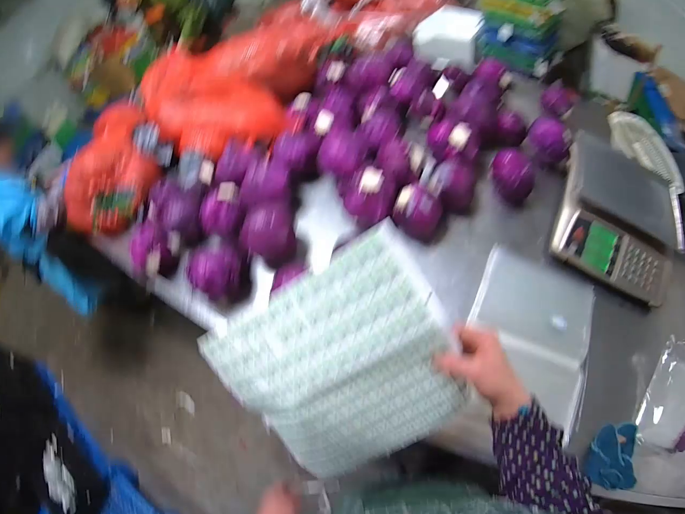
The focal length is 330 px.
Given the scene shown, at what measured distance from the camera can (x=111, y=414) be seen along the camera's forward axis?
4.724 ft

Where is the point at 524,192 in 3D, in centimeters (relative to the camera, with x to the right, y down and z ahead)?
(43.8, -15.4, 69.7)

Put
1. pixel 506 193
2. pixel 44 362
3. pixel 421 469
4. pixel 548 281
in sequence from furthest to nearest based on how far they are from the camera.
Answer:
pixel 44 362
pixel 421 469
pixel 506 193
pixel 548 281

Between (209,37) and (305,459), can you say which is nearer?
(305,459)

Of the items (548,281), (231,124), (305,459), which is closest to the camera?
(305,459)

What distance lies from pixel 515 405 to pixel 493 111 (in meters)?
0.759

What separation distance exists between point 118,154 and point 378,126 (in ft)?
2.692

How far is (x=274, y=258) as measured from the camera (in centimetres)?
69.9

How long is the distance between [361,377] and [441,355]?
0.095 m

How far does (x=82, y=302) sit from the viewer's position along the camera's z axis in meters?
1.072

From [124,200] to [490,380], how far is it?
106.8cm

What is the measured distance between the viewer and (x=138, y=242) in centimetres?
72.2

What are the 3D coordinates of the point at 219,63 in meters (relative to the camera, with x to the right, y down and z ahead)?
(-0.437, -0.712, 0.998)

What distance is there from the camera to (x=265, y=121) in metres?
0.875

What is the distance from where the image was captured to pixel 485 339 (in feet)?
1.162

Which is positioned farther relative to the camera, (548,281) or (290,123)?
(290,123)

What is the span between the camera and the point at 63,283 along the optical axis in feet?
3.328

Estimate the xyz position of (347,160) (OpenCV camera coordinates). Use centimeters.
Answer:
(1.3, -22.4, 74.4)

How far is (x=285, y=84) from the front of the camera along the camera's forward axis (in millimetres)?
1038

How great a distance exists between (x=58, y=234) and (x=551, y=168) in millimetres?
1730

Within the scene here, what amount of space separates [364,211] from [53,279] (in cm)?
131.7

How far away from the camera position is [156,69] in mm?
1021

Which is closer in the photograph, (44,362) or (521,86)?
(521,86)
